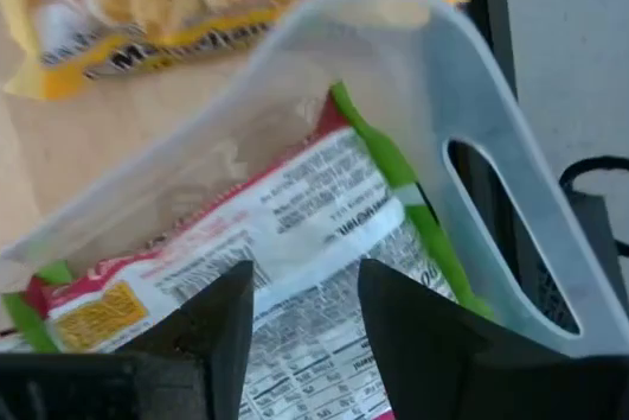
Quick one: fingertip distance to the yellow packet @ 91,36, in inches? About 3.6 inches
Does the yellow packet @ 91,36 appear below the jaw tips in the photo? No
